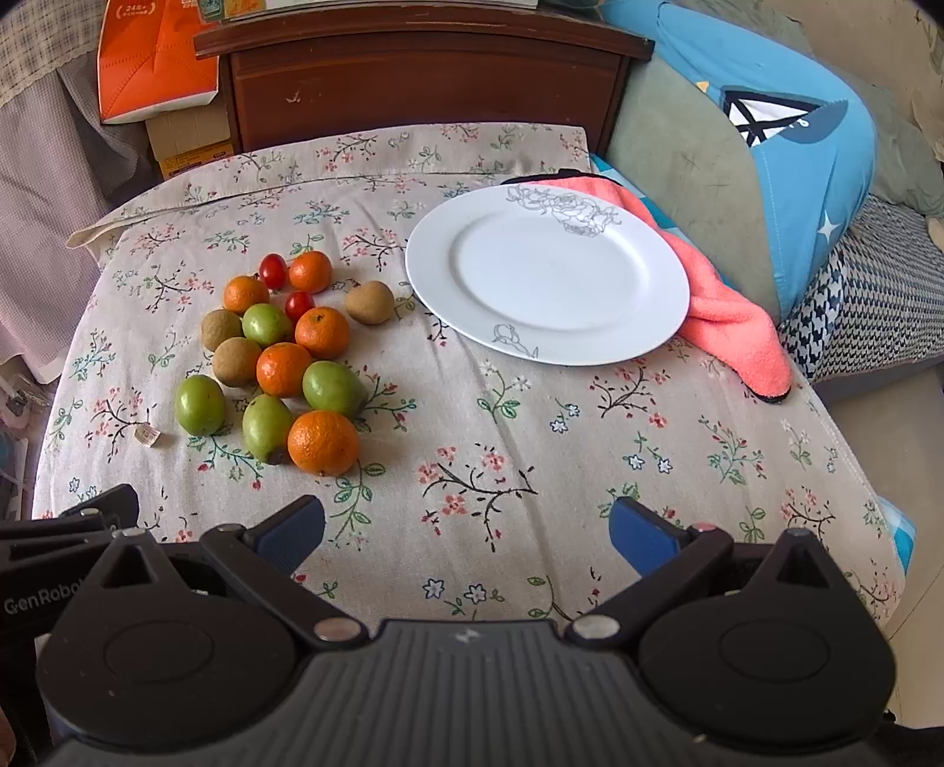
Query: Give me the width of the brown fruit at pixel (369, 303), please. Use millimetres.
Result: Maybe 30 millimetres.
Query: If you measured from the camera, would the green fruit at pixel (266, 427) or the pink cloth be closer?
Result: Closer: the green fruit
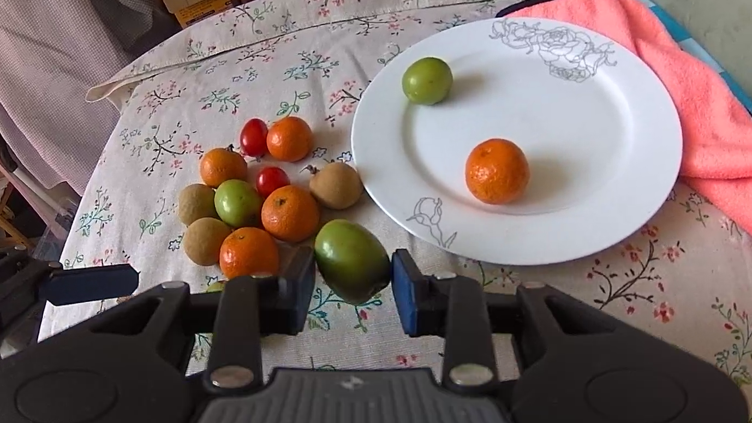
Query: Give me the width of the oval green fruit, please. Use millimetres.
Result: Maybe 22 millimetres.
Query: If you measured from the camera, would the oval green fruit or the white plate be closer?
Result: Closer: the oval green fruit
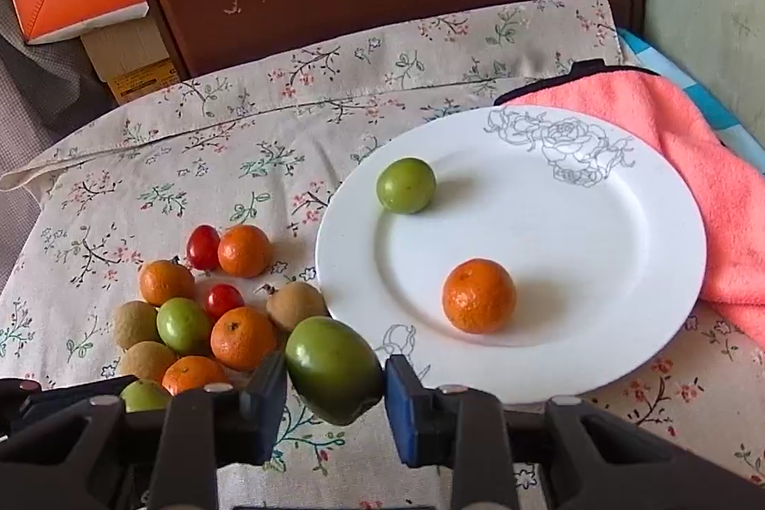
Query: If you measured from the camera, would the tangerine or the small green fruit be closer?
Result: Closer: the tangerine
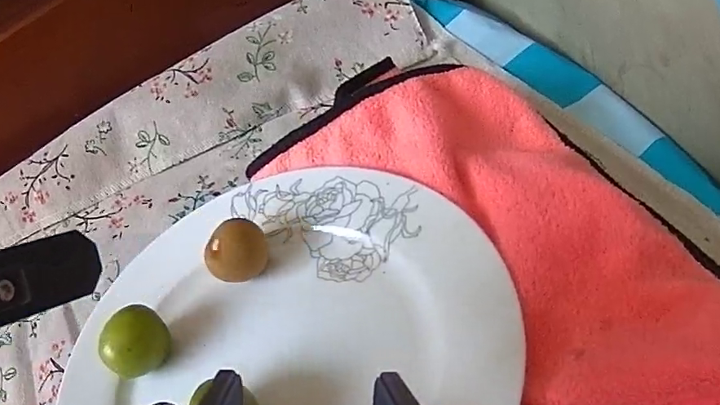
Query: If you measured from the camera, would the brown fruit at pixel (236, 249) or the pink towel be closer?
Result: Closer: the pink towel
